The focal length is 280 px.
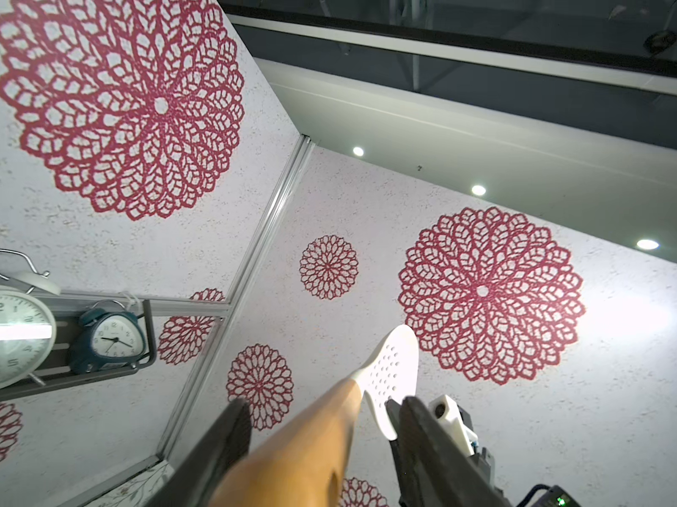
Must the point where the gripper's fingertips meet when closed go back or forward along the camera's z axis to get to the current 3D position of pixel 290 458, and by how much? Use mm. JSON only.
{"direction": "back", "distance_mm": 35}

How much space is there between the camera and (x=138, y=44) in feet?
1.256

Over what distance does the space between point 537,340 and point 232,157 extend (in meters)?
0.753

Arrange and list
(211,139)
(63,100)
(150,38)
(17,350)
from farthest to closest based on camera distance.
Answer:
1. (211,139)
2. (150,38)
3. (63,100)
4. (17,350)

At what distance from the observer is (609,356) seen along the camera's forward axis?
591 millimetres

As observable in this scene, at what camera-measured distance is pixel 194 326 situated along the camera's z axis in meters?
0.710

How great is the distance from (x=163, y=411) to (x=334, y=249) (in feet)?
1.935

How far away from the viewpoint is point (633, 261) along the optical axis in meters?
0.614

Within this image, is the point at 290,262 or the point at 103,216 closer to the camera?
the point at 103,216

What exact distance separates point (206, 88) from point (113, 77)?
5.77 inches

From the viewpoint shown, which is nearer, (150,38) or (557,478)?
(150,38)

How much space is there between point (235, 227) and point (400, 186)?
437mm

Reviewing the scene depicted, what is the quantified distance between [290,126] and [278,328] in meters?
0.502

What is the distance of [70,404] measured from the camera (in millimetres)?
502

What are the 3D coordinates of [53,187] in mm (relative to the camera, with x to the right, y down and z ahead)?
(-376, -82, 363)

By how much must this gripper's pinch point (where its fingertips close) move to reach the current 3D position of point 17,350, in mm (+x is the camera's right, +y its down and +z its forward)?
(-354, 52, 210)

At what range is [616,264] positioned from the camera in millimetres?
619

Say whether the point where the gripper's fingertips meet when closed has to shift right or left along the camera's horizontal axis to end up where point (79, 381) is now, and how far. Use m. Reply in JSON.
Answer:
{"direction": "left", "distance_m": 0.350}

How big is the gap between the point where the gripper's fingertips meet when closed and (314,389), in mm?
690

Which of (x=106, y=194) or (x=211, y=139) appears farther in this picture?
(x=211, y=139)

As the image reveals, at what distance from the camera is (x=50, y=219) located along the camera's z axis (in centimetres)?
37.3

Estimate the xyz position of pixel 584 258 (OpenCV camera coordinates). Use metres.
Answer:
(0.537, 0.010, 0.634)

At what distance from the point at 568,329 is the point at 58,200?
0.926m

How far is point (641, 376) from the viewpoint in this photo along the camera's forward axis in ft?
1.881

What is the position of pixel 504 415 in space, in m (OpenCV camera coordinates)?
(0.352, 0.324, 0.616)

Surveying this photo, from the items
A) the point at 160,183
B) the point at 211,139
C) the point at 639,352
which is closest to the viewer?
the point at 160,183

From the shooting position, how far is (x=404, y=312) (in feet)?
2.302
